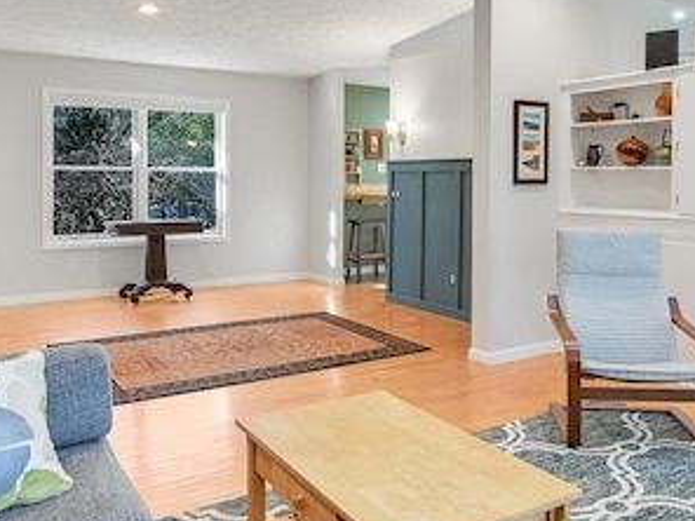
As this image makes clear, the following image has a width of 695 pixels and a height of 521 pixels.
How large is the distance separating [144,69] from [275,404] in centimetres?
504

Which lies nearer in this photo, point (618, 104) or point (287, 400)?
point (287, 400)

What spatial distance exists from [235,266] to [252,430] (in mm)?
6282

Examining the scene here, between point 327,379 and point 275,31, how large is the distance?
3.37m

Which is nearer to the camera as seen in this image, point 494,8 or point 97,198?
point 494,8

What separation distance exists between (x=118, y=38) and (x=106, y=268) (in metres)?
2.42

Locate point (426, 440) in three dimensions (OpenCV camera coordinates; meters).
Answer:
(0.25, 0.54, 2.26)

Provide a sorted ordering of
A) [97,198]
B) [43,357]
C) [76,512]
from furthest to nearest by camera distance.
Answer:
[97,198] > [43,357] > [76,512]

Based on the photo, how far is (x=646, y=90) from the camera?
15.5 feet

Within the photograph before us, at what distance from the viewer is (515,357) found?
191 inches

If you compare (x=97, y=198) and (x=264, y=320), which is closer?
(x=264, y=320)

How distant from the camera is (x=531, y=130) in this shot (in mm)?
4799

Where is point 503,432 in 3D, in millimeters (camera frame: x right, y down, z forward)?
(752, 814, 3521)

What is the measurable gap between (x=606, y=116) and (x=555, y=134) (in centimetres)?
37

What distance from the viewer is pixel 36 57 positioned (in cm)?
735

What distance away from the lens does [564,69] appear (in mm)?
4949

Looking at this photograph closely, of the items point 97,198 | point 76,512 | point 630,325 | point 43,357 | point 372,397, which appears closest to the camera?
point 76,512

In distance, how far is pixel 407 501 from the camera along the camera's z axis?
74.1 inches

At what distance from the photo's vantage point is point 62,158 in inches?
300

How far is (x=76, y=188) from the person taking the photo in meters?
7.74

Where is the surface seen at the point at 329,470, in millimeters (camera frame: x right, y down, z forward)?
(-41, 568, 2065)

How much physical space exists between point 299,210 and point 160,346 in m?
3.71

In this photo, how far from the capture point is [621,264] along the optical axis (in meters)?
3.82
